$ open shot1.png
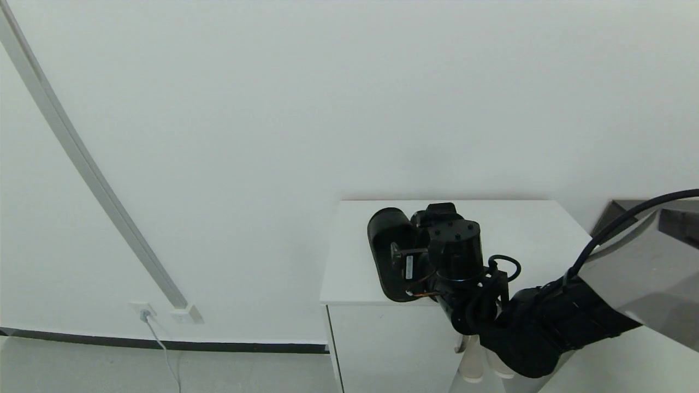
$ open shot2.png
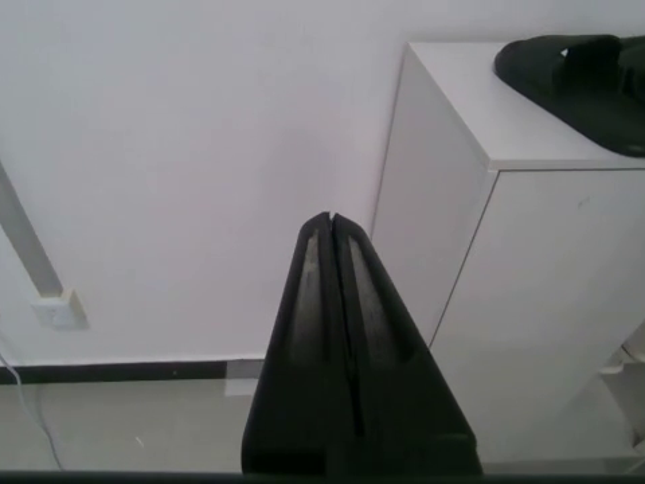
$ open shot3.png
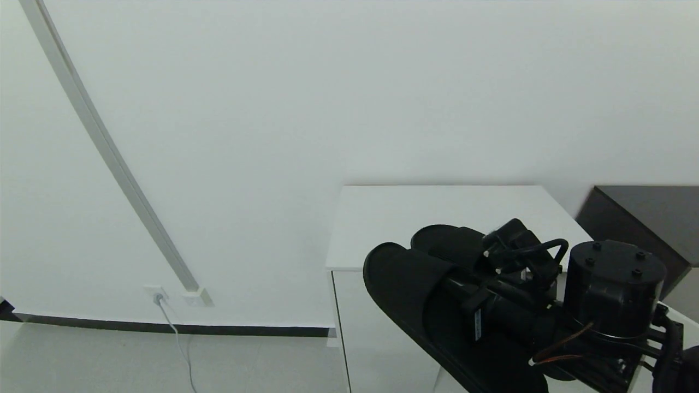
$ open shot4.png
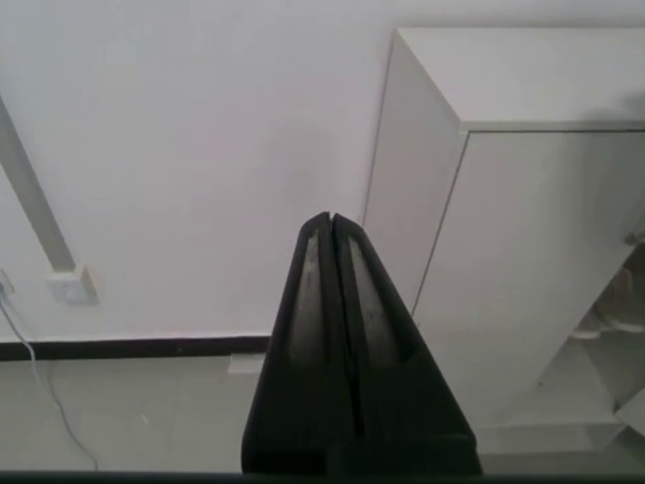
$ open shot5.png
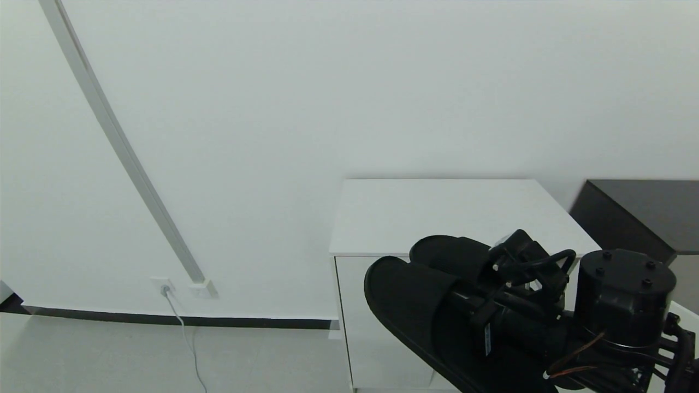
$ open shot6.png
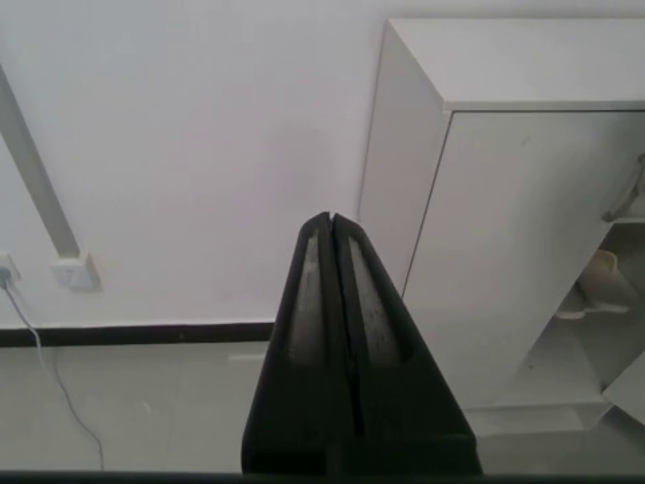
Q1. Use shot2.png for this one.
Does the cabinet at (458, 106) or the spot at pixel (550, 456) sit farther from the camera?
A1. the spot at pixel (550, 456)

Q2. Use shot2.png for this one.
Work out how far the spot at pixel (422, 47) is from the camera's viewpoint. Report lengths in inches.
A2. about 22.3 in

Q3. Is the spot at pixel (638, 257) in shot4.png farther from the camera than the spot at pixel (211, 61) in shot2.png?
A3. yes

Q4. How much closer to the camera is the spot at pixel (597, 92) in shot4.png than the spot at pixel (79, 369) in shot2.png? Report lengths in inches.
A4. 20.7 in

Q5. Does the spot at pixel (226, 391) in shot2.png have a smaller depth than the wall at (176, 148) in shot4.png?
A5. no

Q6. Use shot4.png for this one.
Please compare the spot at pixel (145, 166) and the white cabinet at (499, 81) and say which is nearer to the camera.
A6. the white cabinet at (499, 81)

